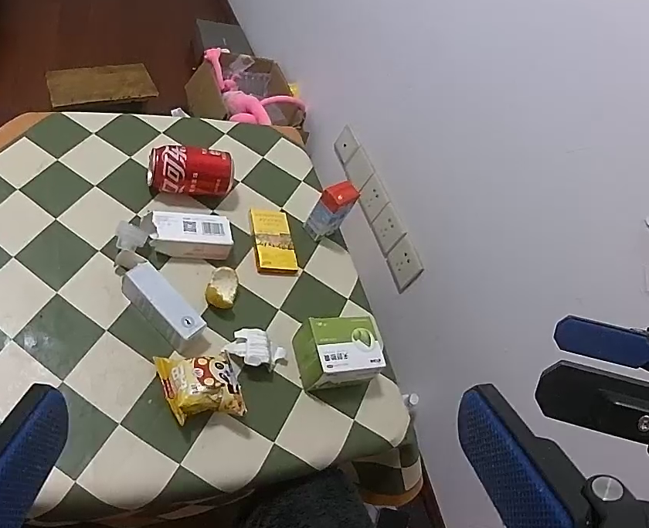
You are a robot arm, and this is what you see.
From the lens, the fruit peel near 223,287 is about 57.6cm away.
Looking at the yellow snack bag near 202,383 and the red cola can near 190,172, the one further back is the red cola can.
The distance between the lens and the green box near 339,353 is 54.0cm.
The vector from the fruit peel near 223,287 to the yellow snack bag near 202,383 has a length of 15.1cm.
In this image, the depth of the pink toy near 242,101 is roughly 123.6cm.
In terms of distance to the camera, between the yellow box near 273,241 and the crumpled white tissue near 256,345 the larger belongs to the yellow box.
